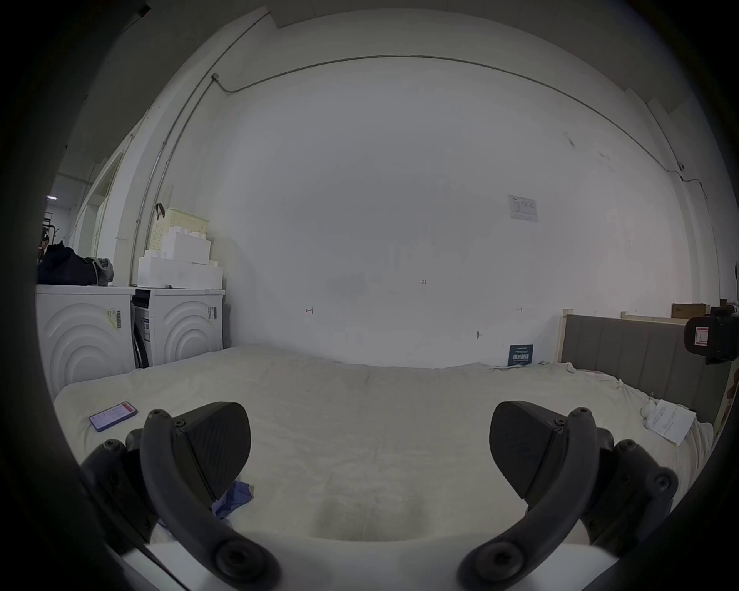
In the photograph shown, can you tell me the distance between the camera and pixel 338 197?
1.25 metres

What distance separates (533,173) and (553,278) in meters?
0.75

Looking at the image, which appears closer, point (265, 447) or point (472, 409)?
point (265, 447)

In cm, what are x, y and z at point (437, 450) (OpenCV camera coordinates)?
(15.8, 36.6, 41.9)

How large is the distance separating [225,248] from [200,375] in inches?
41.45

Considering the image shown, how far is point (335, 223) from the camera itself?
125.5 centimetres

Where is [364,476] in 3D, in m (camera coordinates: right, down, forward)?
(-0.011, 0.358, 0.338)

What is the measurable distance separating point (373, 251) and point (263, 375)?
2.806 feet

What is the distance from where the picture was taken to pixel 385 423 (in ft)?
1.80

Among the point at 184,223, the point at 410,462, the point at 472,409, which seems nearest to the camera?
the point at 410,462

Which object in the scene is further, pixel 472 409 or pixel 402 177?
pixel 402 177

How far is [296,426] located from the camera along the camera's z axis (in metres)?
0.49

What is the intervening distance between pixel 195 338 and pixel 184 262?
0.43m

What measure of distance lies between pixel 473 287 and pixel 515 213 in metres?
0.57

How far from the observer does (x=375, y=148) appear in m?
1.23

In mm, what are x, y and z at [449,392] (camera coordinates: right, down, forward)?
(306, 372, 758)

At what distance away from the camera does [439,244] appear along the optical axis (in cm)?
117.7

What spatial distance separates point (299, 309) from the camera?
1.27 m

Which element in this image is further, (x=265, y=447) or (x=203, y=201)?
(x=203, y=201)

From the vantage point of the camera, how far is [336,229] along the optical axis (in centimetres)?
125.3

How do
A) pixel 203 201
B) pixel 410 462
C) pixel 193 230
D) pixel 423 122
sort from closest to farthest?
pixel 410 462
pixel 193 230
pixel 423 122
pixel 203 201

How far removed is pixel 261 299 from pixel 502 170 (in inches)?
71.50

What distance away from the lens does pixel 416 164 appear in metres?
1.19
